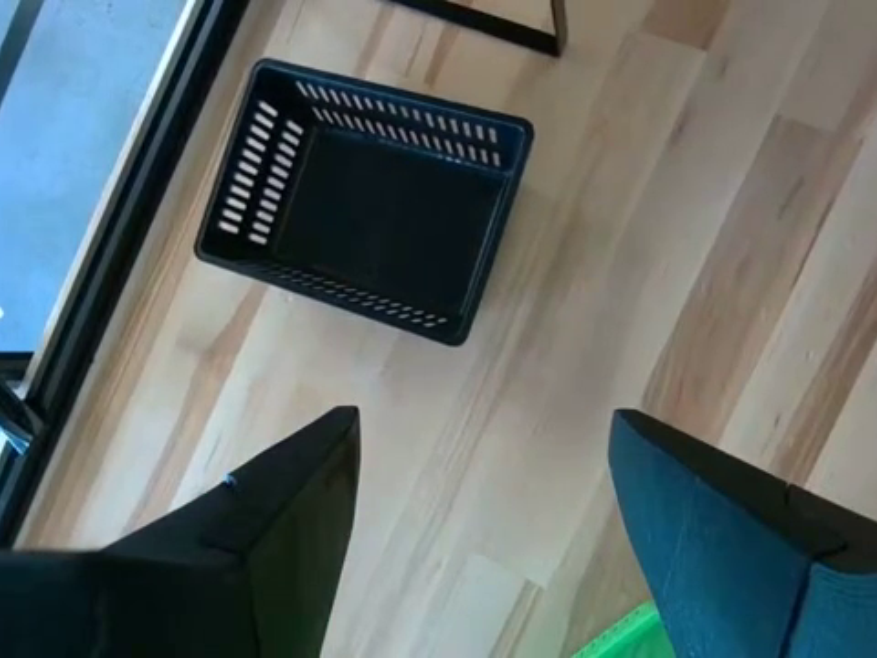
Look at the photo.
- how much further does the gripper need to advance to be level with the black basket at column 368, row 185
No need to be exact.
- approximately 27 centimeters
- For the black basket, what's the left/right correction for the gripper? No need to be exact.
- left by 6 centimeters
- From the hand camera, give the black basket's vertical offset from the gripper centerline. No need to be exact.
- up by 2 centimeters
